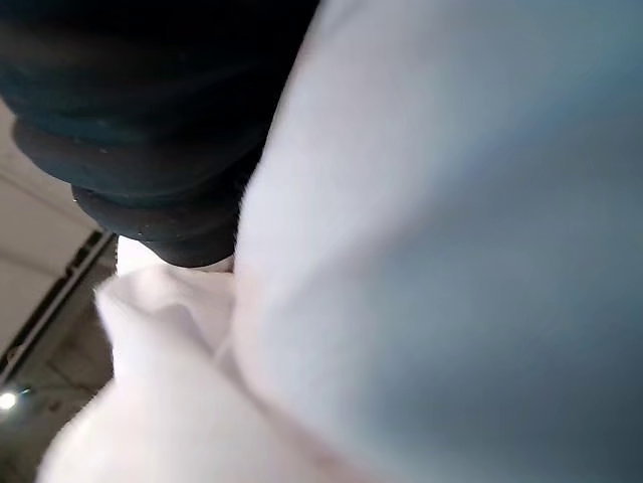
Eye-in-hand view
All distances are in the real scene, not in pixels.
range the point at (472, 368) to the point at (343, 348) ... 2.8 cm
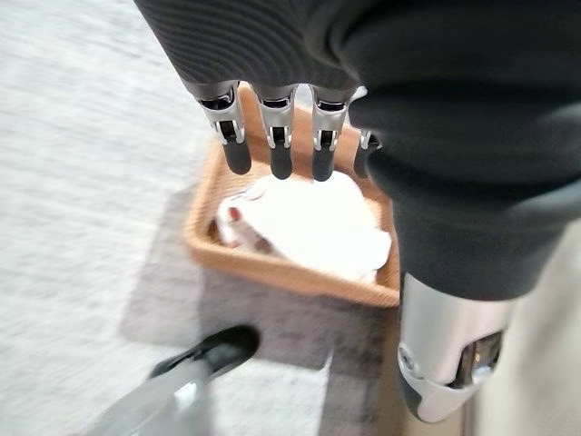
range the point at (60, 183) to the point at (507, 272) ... 67.0 cm
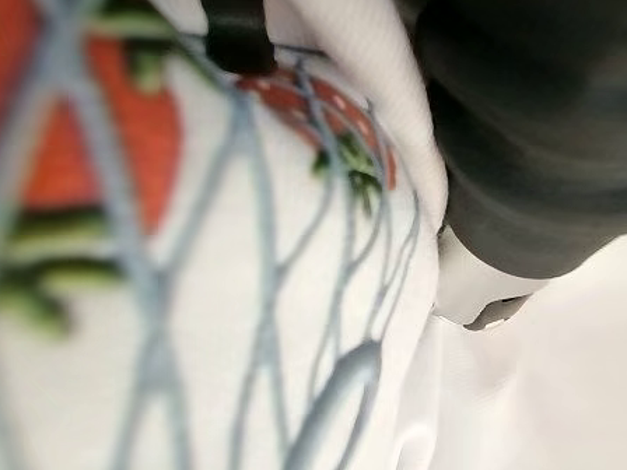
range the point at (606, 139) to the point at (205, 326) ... 6.8 cm
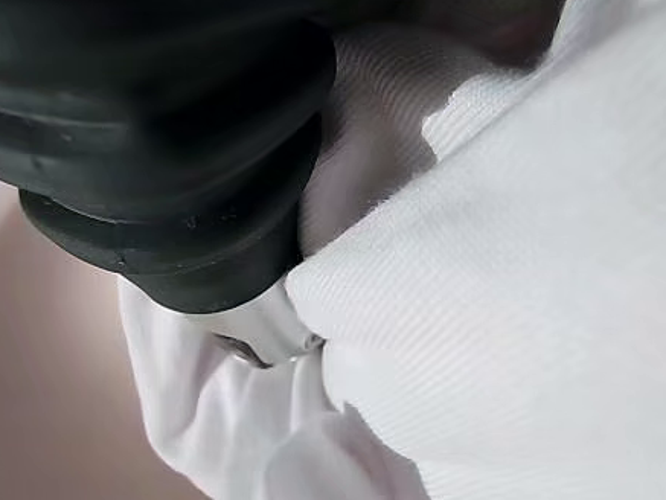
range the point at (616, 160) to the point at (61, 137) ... 7.3 cm
